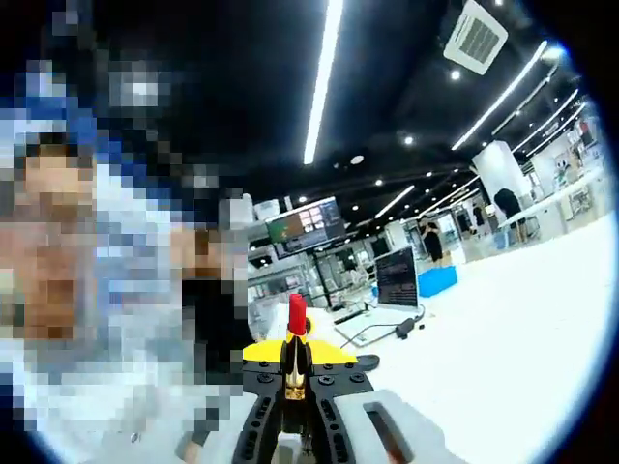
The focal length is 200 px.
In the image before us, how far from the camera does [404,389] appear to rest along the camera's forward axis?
273mm
